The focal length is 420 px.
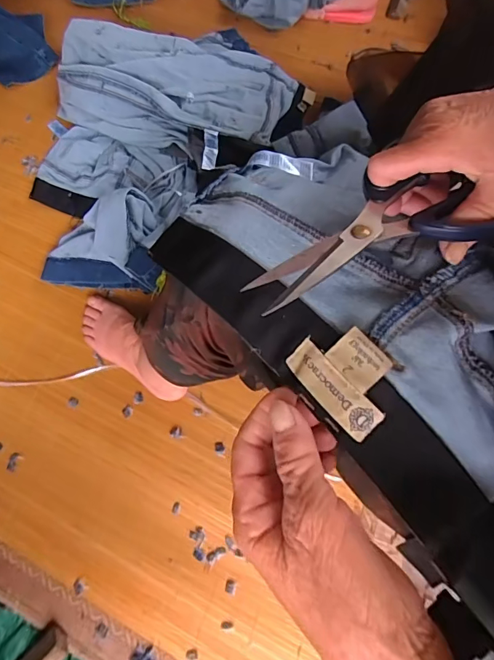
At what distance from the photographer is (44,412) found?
0.69 m

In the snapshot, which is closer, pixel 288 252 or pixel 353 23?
pixel 288 252

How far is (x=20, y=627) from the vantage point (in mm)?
656

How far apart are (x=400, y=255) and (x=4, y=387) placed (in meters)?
0.66

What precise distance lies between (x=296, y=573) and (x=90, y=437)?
531mm

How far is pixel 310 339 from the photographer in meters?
0.28

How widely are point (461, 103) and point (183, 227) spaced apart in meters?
0.21

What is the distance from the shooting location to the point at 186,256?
30.8 cm

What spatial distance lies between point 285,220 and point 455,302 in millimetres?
118

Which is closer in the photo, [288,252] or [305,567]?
[305,567]

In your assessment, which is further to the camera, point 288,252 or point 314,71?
point 314,71

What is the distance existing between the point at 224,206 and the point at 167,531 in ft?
1.70

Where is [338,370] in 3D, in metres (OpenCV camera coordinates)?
(0.050, 0.016, 0.267)

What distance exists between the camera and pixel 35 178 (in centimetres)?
73.9

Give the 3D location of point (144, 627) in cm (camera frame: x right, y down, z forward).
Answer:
(-14.6, 36.6, 65.4)

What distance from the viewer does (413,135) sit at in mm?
257

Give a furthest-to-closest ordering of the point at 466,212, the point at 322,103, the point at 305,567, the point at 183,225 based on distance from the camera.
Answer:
1. the point at 322,103
2. the point at 183,225
3. the point at 466,212
4. the point at 305,567

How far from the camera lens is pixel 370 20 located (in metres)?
0.90

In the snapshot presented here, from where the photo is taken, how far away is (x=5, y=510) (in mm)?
662

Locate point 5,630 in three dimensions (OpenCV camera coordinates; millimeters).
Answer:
(-337, 386, 649)

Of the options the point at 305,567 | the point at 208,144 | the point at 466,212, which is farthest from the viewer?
the point at 208,144

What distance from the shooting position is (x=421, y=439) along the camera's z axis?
276mm

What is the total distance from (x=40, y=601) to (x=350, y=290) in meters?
0.64
